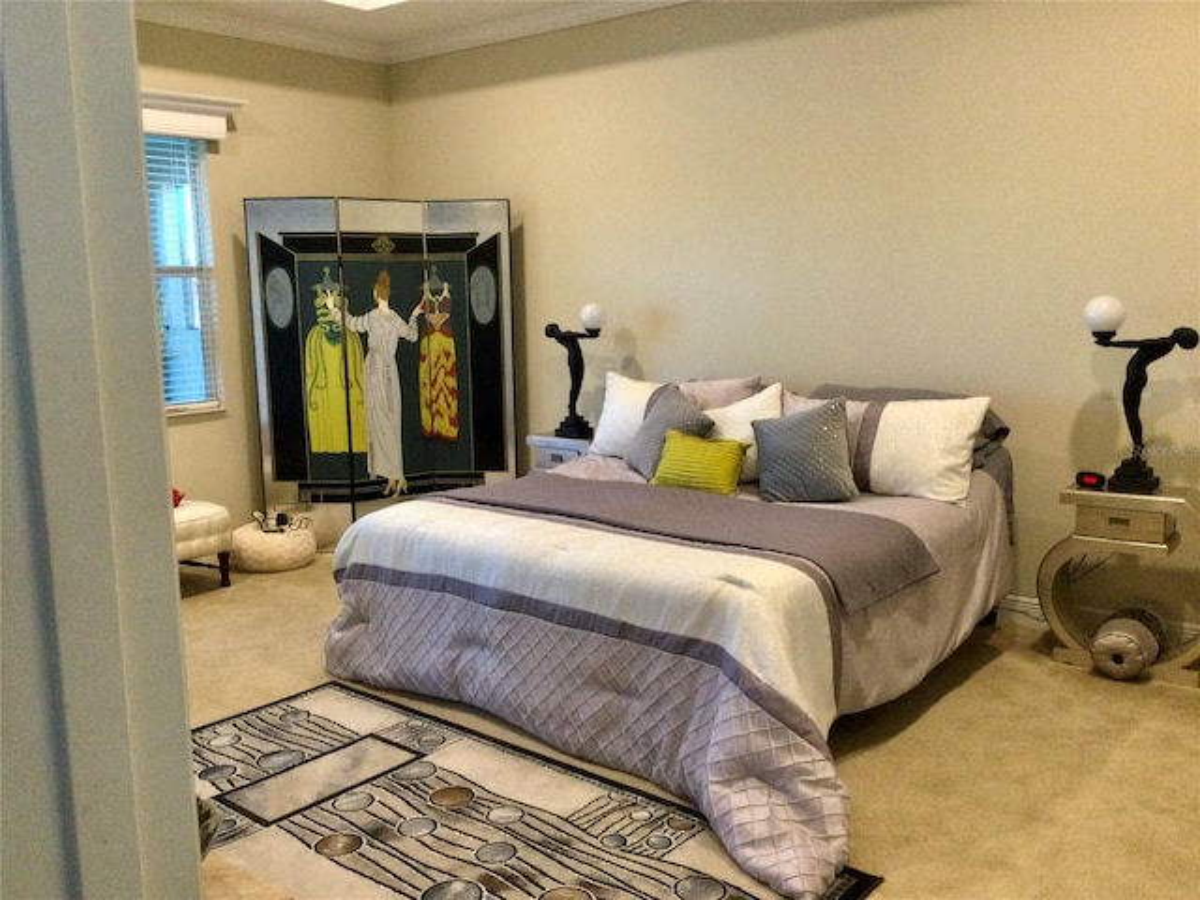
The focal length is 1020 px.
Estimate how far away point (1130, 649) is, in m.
3.502
